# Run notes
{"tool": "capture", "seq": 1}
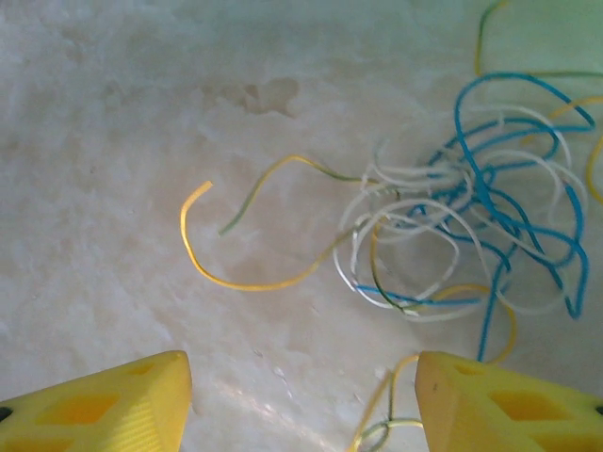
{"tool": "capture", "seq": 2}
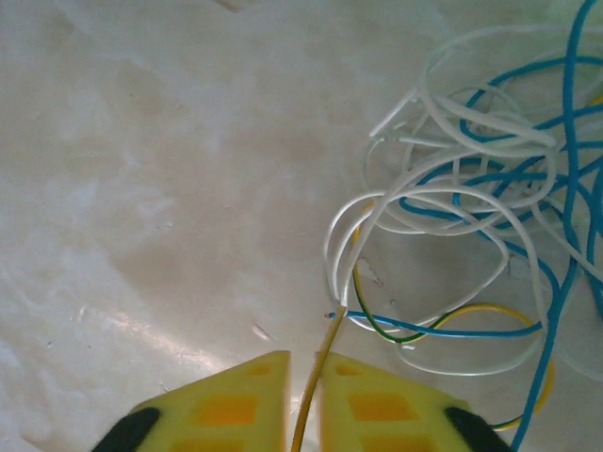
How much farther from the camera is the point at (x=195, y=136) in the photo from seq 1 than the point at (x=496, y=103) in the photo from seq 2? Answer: 0.130 m
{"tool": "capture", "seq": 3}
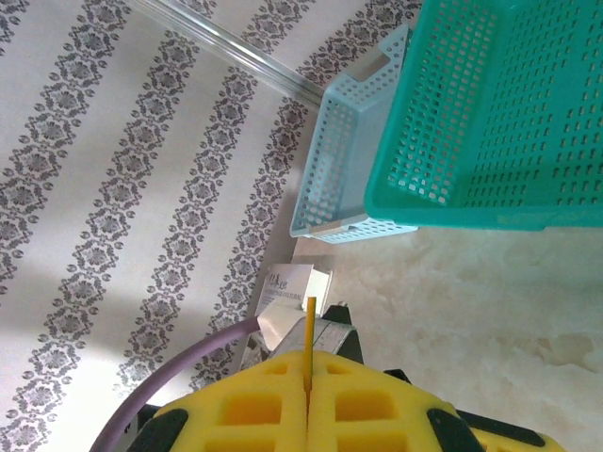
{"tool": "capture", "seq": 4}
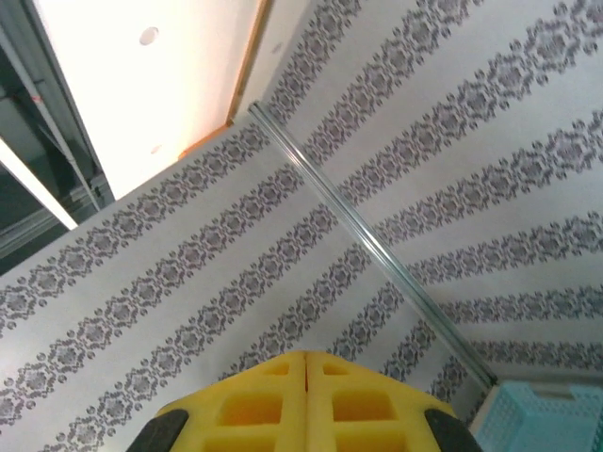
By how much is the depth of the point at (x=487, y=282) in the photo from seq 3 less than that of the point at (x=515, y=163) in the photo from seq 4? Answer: 0.214 m
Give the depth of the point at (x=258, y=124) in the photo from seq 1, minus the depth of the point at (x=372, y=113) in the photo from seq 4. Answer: -0.480 m
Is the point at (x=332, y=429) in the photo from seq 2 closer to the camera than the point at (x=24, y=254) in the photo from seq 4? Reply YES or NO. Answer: YES
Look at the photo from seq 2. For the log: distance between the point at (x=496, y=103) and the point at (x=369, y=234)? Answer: about 0.061 m
